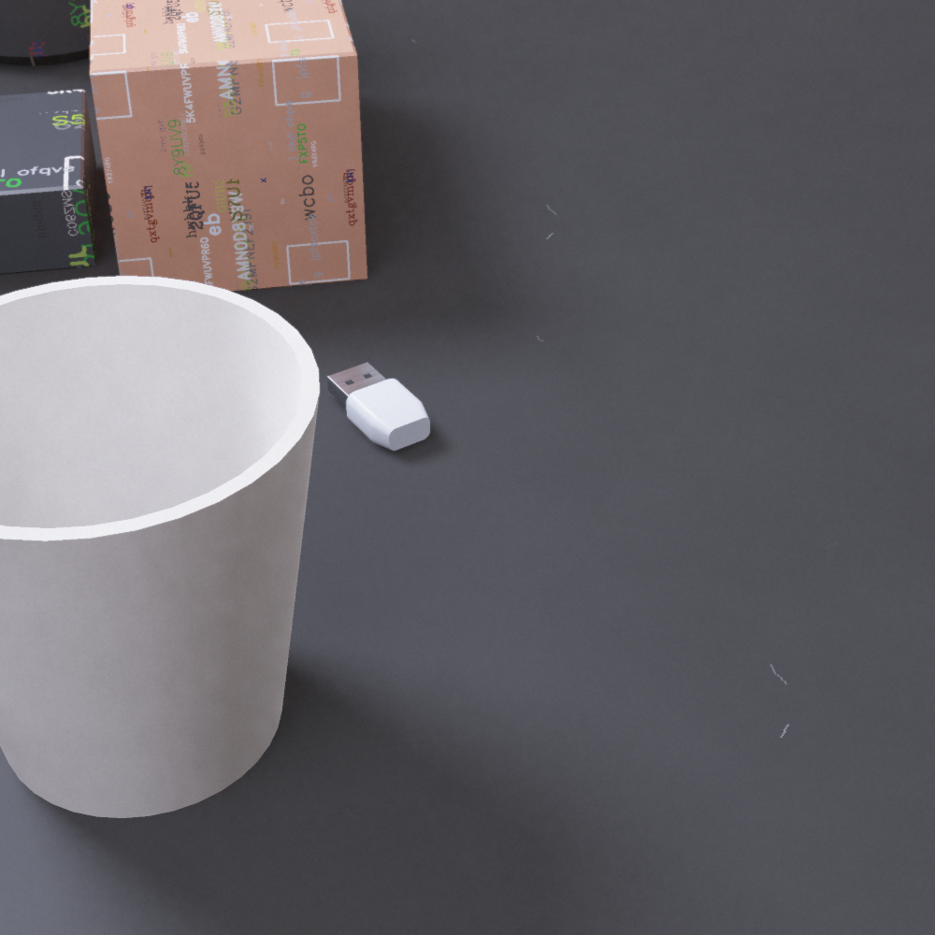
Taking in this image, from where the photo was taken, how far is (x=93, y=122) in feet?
1.81

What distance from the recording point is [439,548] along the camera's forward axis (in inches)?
14.77

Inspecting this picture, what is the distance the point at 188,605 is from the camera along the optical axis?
275 mm

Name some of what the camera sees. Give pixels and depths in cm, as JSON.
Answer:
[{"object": "plug", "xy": [380, 407], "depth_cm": 40.4}]

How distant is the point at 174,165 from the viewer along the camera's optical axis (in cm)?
43.7

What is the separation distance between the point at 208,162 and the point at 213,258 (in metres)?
0.03

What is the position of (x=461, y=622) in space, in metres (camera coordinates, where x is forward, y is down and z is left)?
(0.355, 0.033, 0.001)

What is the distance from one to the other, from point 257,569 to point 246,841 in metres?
0.06

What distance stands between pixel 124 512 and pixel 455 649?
74 mm

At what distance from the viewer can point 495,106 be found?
1.837ft

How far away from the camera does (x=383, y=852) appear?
30.6cm

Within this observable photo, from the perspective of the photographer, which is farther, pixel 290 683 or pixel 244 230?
pixel 244 230

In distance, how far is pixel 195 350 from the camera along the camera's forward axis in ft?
1.05

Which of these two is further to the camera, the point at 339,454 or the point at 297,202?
the point at 297,202

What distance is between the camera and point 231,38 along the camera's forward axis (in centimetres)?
43.5

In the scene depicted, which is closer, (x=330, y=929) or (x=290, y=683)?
(x=330, y=929)

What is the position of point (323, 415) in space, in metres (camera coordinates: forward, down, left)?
(0.416, -0.013, 0.036)

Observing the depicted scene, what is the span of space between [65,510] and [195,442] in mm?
31
